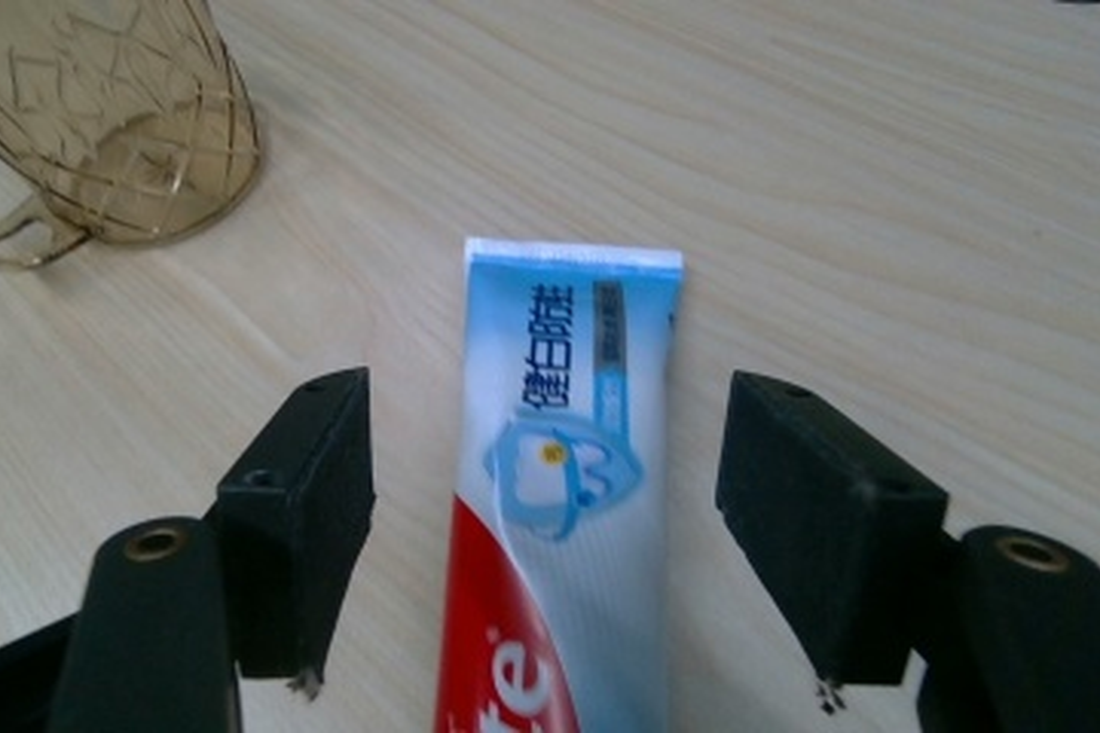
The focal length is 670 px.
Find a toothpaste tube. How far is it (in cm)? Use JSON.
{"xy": [557, 624], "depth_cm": 12.0}
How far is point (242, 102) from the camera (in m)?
0.21
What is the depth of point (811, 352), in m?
0.17
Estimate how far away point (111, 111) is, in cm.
17.3
